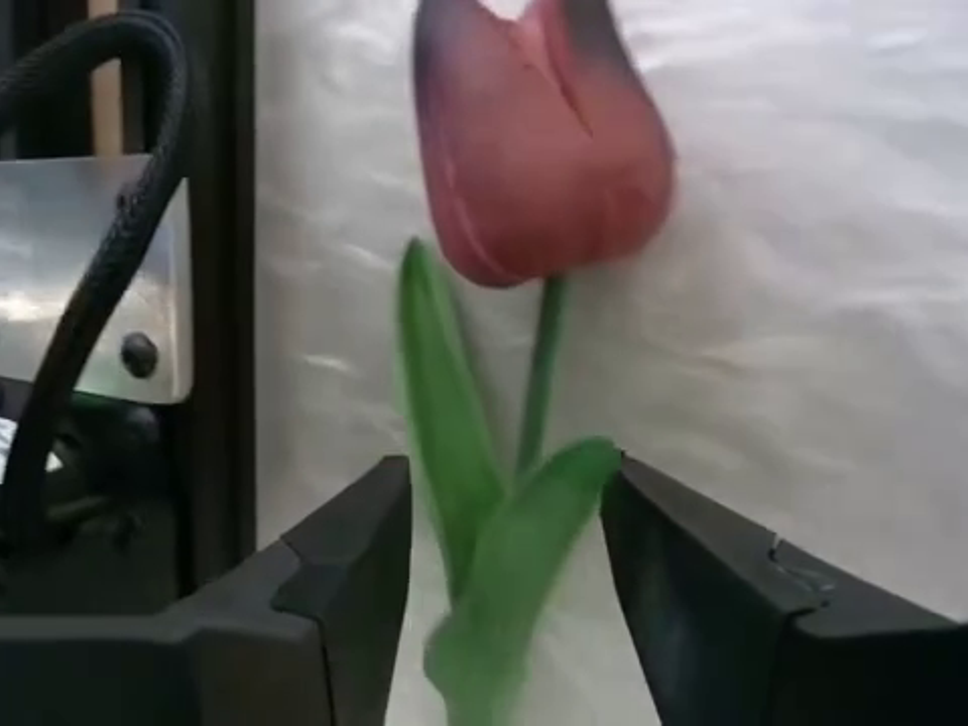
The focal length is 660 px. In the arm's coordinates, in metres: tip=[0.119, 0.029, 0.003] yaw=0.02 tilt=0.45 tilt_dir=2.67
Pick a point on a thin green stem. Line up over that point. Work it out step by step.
Thin green stem: at (531, 420)
Where the gripper would land: (557, 439)
Gap right in the picture ≈ -0.005 m
Gap up in the picture ≈ 0.003 m
Picture right, in the arm's axes = (cos(yaw), sin(yaw)) = (cos(0.02), sin(0.02)) = (1.000, 0.020)
Picture up, in the arm's axes = (-sin(yaw), cos(yaw)) = (-0.020, 1.000)
Move = gap right × picture right + gap up × picture up = -0.005 × (1.000, 0.020) + 0.003 × (-0.020, 1.000) = (-0.005, 0.003) m
Target = tip + move = (0.119, 0.029) + (-0.005, 0.003) = (0.114, 0.032) m
Distance to move = √((-0.005)² + 0.003²) = 0.006 m
Lined up to begin with (within 0.02 m)? 0.006 < 0.02, so yes
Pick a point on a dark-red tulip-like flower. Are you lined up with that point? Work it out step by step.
Dark-red tulip-like flower: at (539, 124)
Where the gripper would land: (557, 439)
Gap right in the picture ≈ 0.005 m (measured parallel to the ground, though from here the point appears left of the landing spot)
Gap up in the picture ≈ 0.057 m
Picture right, in the arm's axes = (cos(yaw), sin(yaw)) = (cos(0.02), sin(0.02)) = (1.000, 0.020)
Picture up, in the arm's axes = (-sin(yaw), cos(yaw)) = (-0.020, 1.000)
Move = gap right × picture right + gap up × picture up = 0.005 × (1.000, 0.020) + 0.057 × (-0.020, 1.000) = (0.004, 0.057) m
Target = tip + move = (0.119, 0.029) + (0.004, 0.057) = (0.123, 0.086) m
Distance to move = √(0.004² + 0.057²) = 0.057 m
Lined up (within 0.02 m)? 0.057 ≥ 0.02, so no
